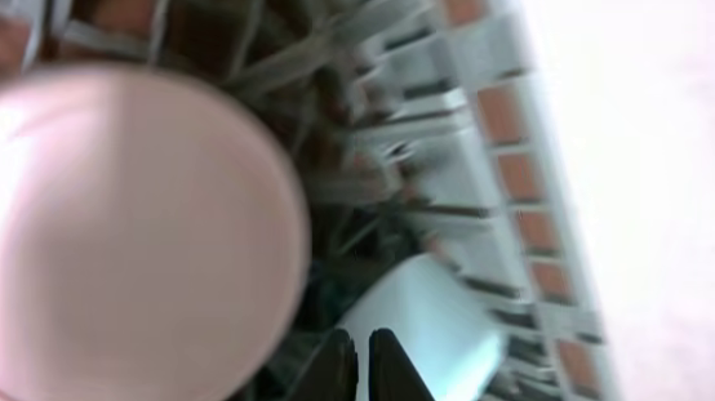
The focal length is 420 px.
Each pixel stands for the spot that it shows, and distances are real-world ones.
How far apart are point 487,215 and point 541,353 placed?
135 mm

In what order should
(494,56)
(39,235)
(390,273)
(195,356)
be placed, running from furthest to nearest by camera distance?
(494,56), (390,273), (195,356), (39,235)

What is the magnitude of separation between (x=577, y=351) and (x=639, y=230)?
16.8 centimetres

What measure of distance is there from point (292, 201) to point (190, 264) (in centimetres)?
3.6

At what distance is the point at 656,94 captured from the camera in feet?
1.049

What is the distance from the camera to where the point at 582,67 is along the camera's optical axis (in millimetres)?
341

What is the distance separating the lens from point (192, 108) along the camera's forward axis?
11.3 centimetres

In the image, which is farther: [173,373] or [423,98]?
[423,98]

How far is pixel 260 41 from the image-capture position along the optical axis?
8.10 inches

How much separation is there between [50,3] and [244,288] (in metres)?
0.128

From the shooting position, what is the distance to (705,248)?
368 millimetres

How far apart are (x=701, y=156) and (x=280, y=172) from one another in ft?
1.158

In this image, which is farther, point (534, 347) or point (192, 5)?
point (534, 347)

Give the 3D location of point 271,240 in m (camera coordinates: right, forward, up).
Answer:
(-0.027, 0.130, -0.012)

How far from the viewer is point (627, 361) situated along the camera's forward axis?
51.5cm

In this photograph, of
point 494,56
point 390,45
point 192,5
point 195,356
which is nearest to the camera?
point 195,356

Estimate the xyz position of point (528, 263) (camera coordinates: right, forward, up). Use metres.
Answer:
(0.115, 0.283, -0.043)

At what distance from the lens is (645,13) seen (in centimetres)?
29.4

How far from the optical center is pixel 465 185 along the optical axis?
27.0cm

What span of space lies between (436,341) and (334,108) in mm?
141

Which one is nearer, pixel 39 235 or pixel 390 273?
pixel 39 235

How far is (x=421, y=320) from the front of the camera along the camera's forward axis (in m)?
0.167

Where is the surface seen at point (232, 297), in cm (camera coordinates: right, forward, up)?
(-3.7, 12.3, -2.9)
